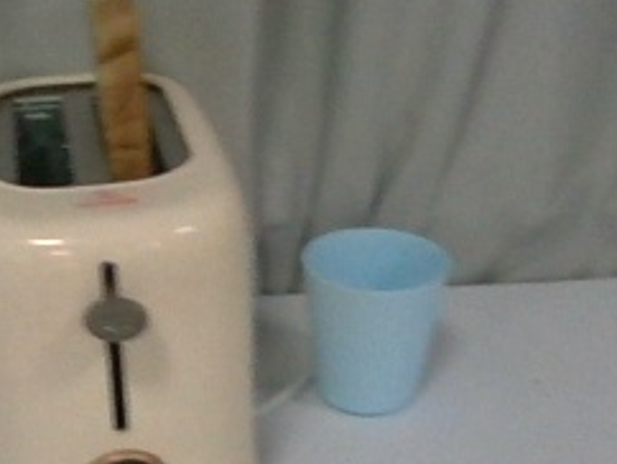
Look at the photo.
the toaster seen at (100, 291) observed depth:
398mm.
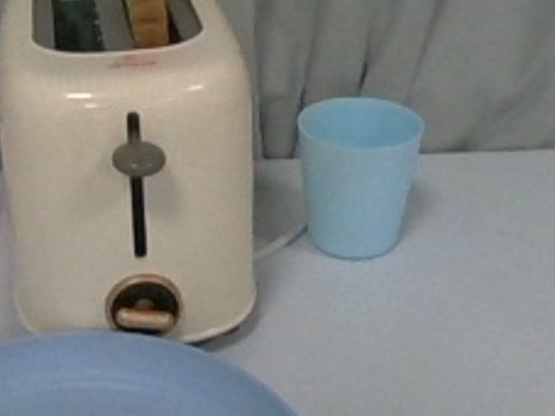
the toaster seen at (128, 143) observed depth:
457mm.
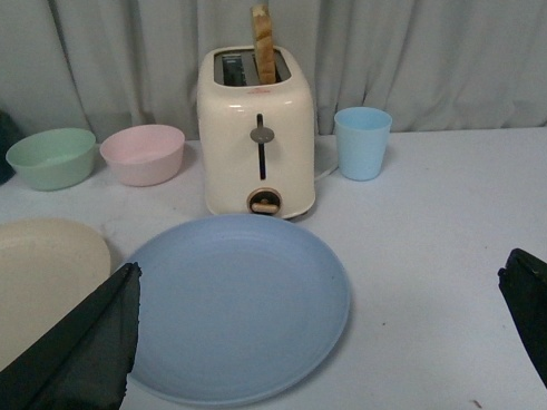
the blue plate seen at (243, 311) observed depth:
416mm.
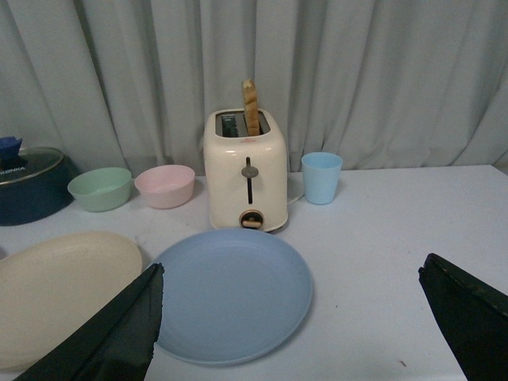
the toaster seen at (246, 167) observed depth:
457mm.
